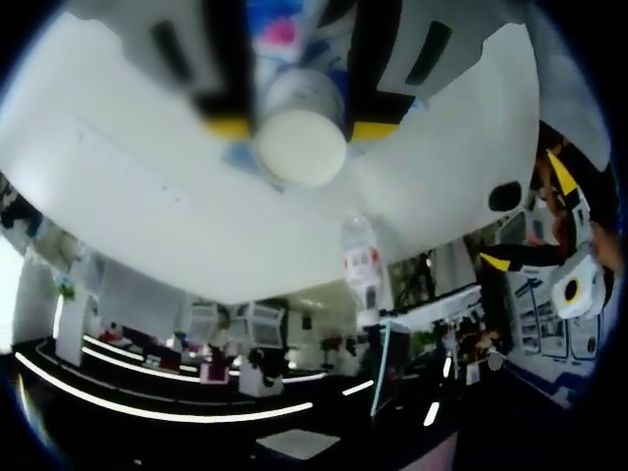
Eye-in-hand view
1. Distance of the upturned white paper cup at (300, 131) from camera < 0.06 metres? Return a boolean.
false
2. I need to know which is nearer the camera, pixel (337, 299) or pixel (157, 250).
Pixel (157, 250) is the nearer one.
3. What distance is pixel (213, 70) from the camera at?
0.045 metres, roughly.
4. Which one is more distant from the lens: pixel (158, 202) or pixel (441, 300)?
pixel (441, 300)
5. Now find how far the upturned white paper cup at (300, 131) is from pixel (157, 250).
That's roughly 0.541 metres.
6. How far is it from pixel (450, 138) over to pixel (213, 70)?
The distance is about 0.283 metres.
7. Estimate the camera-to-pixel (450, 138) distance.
Roughly 0.204 metres from the viewpoint.
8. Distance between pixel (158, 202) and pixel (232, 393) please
It comes to 5.624 metres.
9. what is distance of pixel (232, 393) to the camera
It's about 3.817 metres away.
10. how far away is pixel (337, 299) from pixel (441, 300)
~3.315 metres
